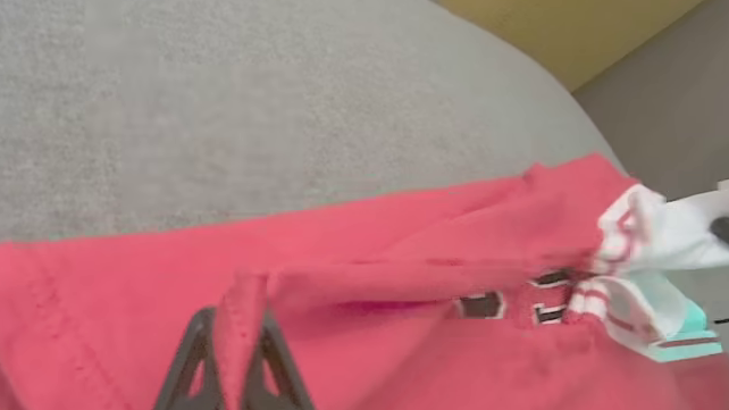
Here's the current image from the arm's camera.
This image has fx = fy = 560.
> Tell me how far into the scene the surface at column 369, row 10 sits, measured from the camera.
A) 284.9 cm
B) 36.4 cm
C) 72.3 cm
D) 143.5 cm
B
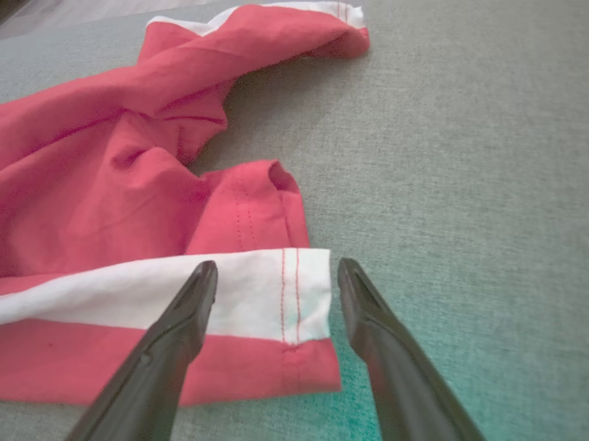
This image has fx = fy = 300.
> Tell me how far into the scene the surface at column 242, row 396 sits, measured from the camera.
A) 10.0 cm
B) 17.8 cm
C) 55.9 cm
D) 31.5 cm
A
